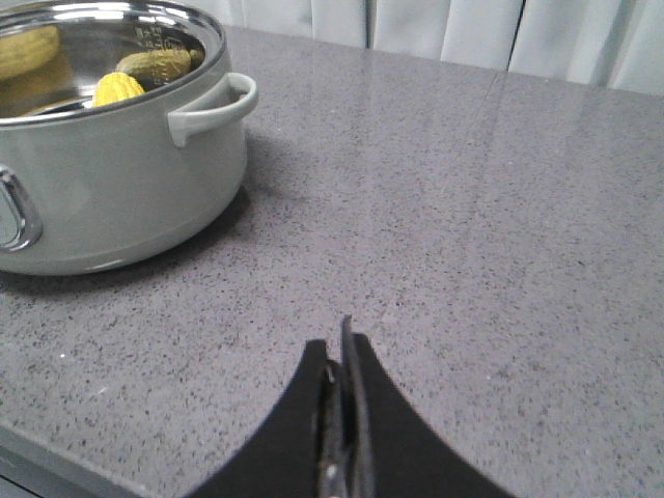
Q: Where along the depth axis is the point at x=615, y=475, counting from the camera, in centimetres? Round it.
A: 27cm
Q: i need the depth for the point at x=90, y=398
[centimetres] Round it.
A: 30cm
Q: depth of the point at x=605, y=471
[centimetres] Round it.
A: 27cm
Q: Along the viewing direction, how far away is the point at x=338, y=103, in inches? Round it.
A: 24in
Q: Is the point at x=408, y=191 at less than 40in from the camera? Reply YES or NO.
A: YES
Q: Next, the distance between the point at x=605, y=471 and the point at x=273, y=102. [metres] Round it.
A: 0.49m
